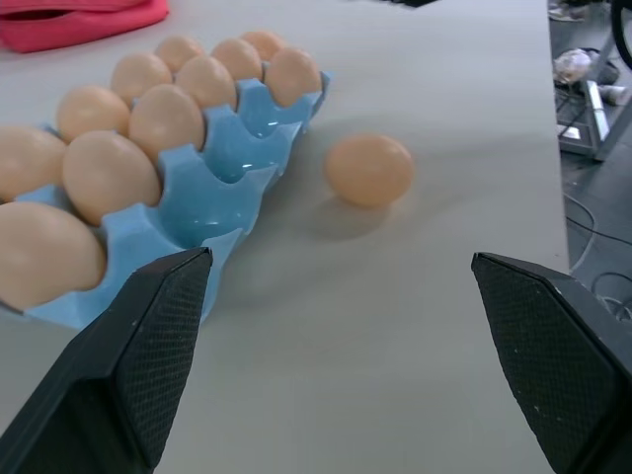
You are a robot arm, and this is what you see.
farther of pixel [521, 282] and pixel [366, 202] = pixel [366, 202]
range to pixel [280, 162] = 210 millimeters
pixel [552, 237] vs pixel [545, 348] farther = pixel [552, 237]
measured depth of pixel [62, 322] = 135 millimeters
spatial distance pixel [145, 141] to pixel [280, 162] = 69 millimeters
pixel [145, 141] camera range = 194 millimeters
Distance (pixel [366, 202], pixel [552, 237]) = 106 millimeters
